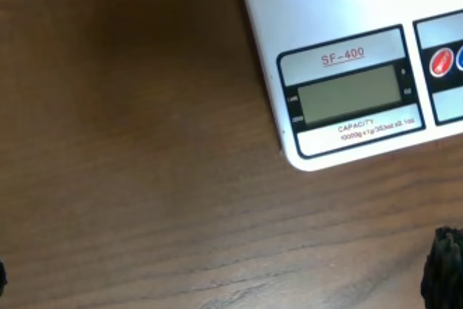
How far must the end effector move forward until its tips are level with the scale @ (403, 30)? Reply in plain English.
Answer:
Along the tool axis, the scale @ (403, 30) sits beyond the tool tip by 6.1 inches.
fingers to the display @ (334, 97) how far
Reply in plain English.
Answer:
From the end effector fingertips to the display @ (334, 97) it is 6.1 inches.
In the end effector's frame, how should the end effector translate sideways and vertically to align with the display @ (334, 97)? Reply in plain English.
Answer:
In the end effector's frame, pointing the fingers straight at the display @ (334, 97) calls for a shift of 2.4 inches to the right and 1.1 inches down.
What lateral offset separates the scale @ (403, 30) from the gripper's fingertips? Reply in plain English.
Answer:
The side offset from the fingertips to the scale @ (403, 30) works out to 3.8 inches to the right.
